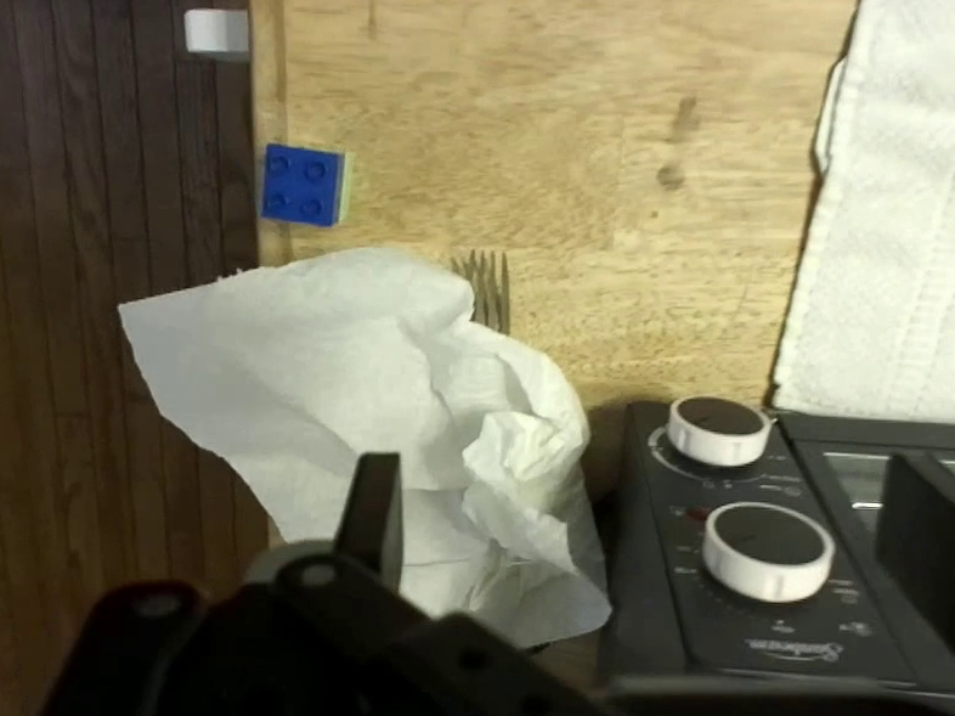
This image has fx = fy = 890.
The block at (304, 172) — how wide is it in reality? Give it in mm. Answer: approximately 35 millimetres
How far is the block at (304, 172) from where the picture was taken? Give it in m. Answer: approximately 0.396 metres
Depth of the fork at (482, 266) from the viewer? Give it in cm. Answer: approximately 44.4 centimetres
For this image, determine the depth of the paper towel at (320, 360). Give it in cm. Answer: approximately 41.2 centimetres
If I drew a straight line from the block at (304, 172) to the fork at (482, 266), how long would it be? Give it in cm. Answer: approximately 10.0 centimetres
